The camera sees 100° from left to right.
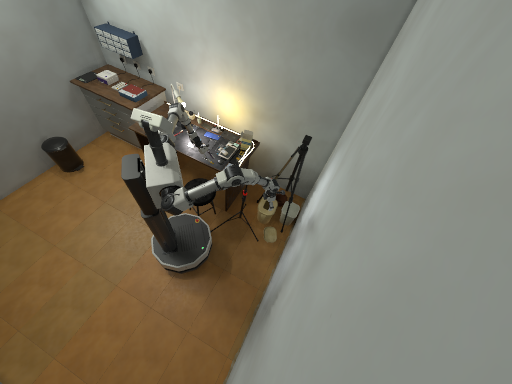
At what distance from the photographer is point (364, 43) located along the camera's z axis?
144.6 centimetres

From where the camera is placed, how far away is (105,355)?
1.71 meters

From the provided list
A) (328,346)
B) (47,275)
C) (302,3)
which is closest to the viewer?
(328,346)

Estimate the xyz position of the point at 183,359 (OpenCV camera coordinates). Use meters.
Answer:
(-0.595, 1.374, 1.754)

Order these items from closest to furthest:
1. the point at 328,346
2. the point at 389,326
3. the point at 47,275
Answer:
the point at 389,326
the point at 328,346
the point at 47,275

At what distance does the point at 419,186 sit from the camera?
28.4 cm

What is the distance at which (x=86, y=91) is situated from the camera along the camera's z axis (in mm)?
2475

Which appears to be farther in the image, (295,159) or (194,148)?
(295,159)

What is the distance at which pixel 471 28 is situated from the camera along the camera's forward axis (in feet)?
1.16

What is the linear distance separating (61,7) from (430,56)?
3.22 meters

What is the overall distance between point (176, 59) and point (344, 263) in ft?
8.36

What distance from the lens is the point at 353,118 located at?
1636mm

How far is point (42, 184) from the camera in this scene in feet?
8.26

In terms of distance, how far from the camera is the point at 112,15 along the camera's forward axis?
218.5cm

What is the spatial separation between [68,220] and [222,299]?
6.125 ft

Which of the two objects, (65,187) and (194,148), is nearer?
(194,148)

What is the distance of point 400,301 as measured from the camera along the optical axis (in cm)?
21.9

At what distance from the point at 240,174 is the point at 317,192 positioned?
813 millimetres

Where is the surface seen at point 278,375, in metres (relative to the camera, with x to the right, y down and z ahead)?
(0.052, 0.424, 0.494)

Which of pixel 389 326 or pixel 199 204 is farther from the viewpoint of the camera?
pixel 199 204

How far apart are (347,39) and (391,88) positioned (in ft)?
3.25

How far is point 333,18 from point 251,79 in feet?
2.64

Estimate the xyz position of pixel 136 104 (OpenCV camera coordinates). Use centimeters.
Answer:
(-129.9, -95.1, 232.4)
